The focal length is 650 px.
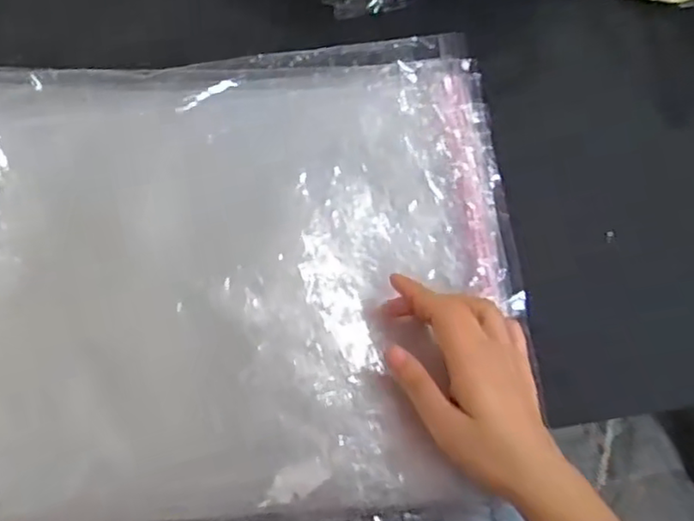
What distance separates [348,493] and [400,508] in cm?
3.3

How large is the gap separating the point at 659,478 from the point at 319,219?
1039 millimetres

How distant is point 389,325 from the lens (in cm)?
45.1

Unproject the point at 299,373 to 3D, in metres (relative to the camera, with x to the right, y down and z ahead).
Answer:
(-0.033, 0.075, 0.434)

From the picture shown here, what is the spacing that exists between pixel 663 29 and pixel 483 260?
0.864 ft

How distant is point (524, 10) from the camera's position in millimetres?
623

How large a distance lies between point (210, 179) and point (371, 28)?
0.762 ft

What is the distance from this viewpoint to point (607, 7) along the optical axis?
54.4cm

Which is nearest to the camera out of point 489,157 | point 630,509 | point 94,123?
point 94,123

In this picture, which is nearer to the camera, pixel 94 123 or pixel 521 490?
pixel 521 490

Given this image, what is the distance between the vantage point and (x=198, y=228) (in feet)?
1.45

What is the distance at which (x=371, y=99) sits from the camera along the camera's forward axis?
484 mm

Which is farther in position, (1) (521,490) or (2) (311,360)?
(2) (311,360)

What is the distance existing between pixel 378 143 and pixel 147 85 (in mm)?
173

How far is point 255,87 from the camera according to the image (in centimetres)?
46.2

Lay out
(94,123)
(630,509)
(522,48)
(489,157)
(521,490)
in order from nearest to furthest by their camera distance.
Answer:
(521,490) < (94,123) < (489,157) < (522,48) < (630,509)

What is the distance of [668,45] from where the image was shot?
54.6 centimetres

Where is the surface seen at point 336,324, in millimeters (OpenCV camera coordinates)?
(-8, 44, 448)

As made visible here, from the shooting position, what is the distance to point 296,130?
467 mm

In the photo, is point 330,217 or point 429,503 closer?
point 429,503

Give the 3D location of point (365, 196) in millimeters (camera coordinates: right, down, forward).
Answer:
(12, -47, 473)

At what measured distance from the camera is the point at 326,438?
42.4cm

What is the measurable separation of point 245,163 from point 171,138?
5.5 centimetres
